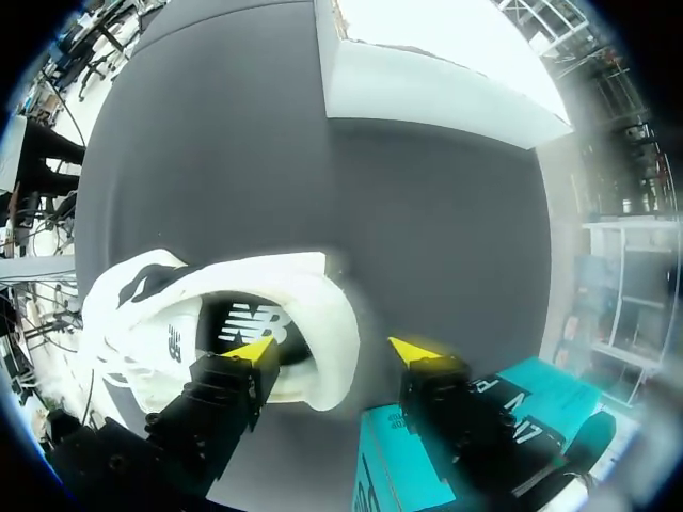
Operator: Please tell me the depth of pixel <260, 101> as seen from the camera. Answer in cm.
Robot: about 17.7 cm
Operator: Please tell me the depth of pixel <296, 200> as seen from the camera. Answer in cm.
Robot: about 18.5 cm
Operator: Please tell me the depth of pixel <197, 374> as seen from the camera. Answer in cm.
Robot: about 6.4 cm
Operator: Please tell me the depth of pixel <225, 127> as seen from the camera. Answer in cm.
Robot: about 17.5 cm
Operator: Please tell me the depth of pixel <370, 91> as seen from the camera. Answer in cm.
Robot: about 14.2 cm
